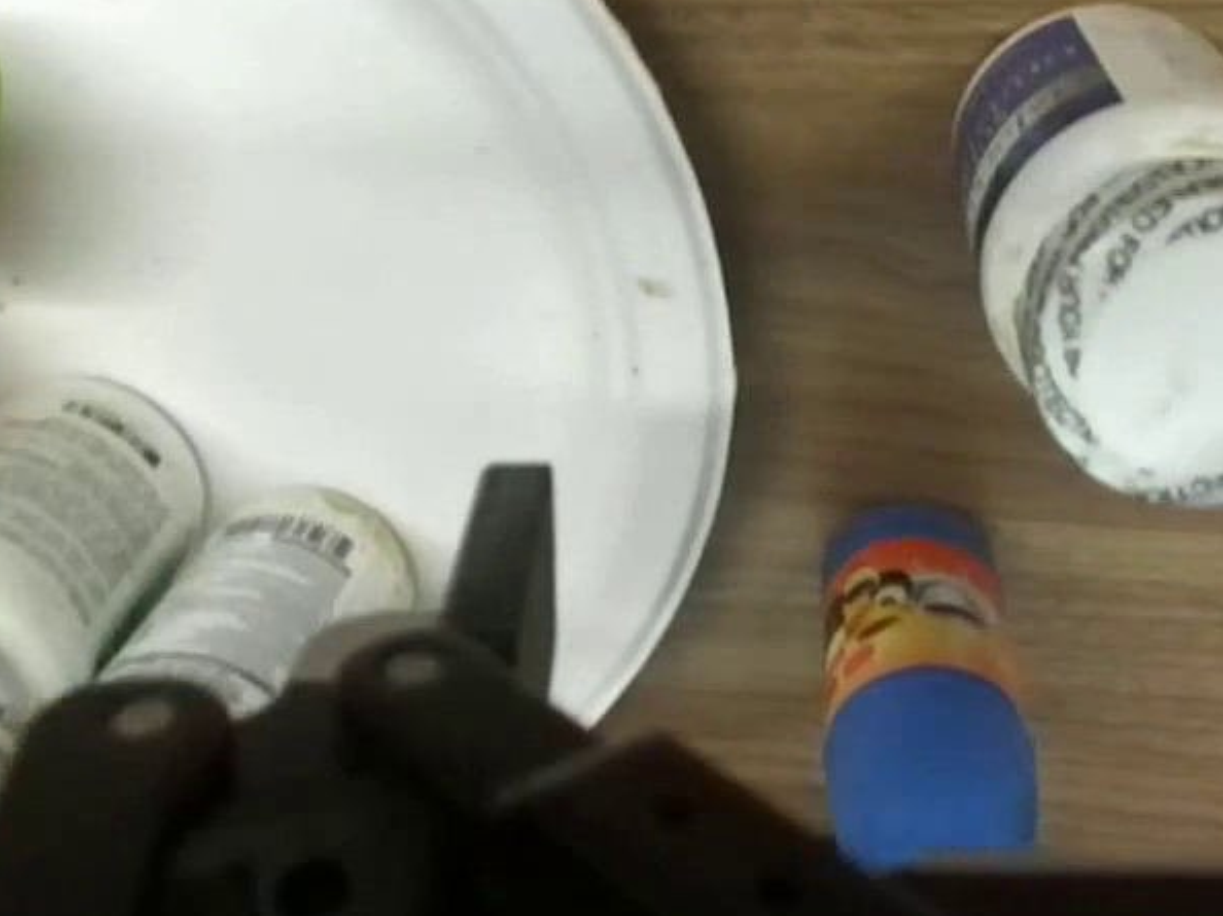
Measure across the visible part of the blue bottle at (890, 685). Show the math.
Real size ≈ 2.9 cm
Edge pixels: (825, 694), (1007, 671)
Apparent size = √((1007 − 825)² + (694 − 671)²) = 183 px
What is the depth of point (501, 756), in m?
0.103
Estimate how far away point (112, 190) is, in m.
0.268
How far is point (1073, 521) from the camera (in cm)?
28.0
